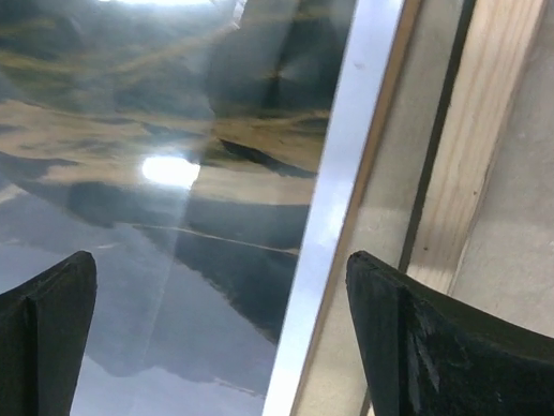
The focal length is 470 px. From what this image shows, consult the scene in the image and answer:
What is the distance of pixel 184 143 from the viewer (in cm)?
17.4

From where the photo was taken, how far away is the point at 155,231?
0.20 m

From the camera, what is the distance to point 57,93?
0.18 meters

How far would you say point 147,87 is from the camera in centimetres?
16.7

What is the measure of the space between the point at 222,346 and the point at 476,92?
15.1cm

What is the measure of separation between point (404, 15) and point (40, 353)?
5.30 inches

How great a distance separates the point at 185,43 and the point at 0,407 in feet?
0.40

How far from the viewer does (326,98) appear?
156 millimetres

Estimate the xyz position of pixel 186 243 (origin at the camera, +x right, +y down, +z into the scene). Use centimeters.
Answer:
(-3.9, 1.5, 19.5)

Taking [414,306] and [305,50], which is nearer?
[414,306]

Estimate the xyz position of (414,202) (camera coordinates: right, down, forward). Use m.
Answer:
(0.047, -0.002, 0.169)

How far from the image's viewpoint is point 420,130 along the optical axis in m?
0.16

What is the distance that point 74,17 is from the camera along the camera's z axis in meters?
0.16

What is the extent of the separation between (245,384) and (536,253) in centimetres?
14.0

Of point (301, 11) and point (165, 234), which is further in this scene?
point (165, 234)

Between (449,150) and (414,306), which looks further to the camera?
(449,150)

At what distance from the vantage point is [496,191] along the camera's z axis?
16.2 cm

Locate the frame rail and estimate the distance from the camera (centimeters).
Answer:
(482, 142), 15.5 centimeters
